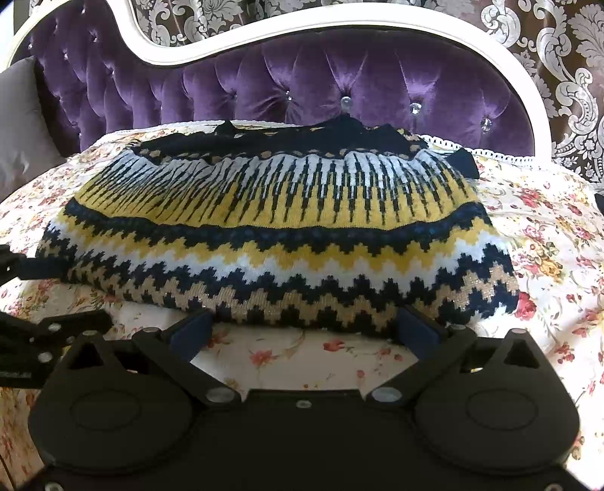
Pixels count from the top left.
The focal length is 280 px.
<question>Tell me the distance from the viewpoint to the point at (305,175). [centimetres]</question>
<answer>21.2 centimetres</answer>
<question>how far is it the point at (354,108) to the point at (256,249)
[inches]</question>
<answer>10.7 inches</answer>
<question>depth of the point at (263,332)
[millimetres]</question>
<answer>136 millimetres</answer>
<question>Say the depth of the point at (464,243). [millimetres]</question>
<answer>140 millimetres</answer>
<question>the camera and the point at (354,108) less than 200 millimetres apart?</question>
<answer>no</answer>
